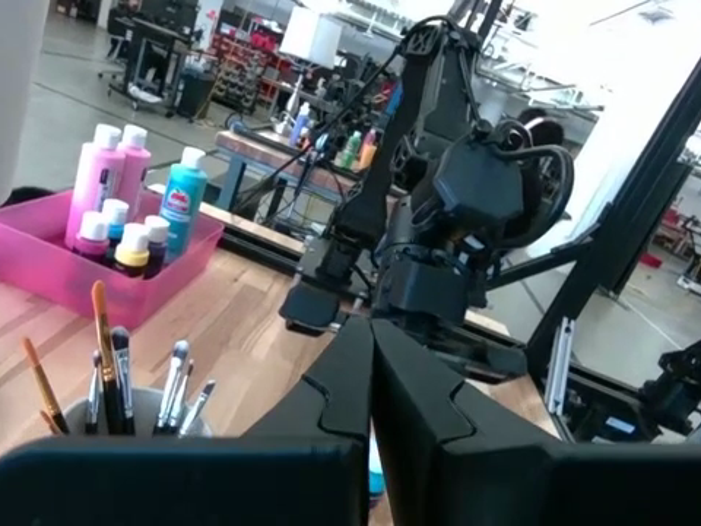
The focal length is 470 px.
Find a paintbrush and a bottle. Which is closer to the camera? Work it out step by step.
Paintbrush: pixel (51, 406), depth ≈ 22.5 cm
Bottle: pixel (100, 158), depth ≈ 56.8 cm
Depths: 22.5 < 56.8
Closer to the camera: paintbrush
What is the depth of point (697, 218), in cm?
446.0
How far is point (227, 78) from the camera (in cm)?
493.6
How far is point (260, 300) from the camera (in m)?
0.68
